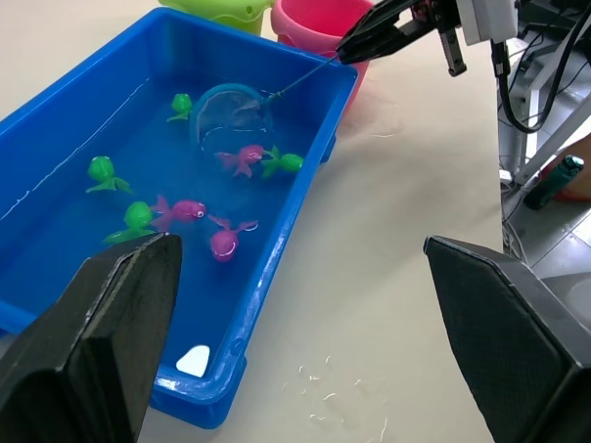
<question>how far between the point at x=588, y=365 and the point at x=306, y=178
[A] 0.031 m
[B] 0.057 m
[C] 0.107 m
[D] 0.200 m</question>
<answer>[D]</answer>
<question>Can you tell how far the point at x=144, y=394 is from the camera?
[A] 0.108 m
[B] 0.069 m
[C] 0.044 m
[D] 0.169 m</question>
<answer>[B]</answer>
<question>Looking at this photo, what's the depth of the point at x=337, y=60?
[A] 0.324 m
[B] 0.587 m
[C] 0.179 m</question>
<answer>[A]</answer>
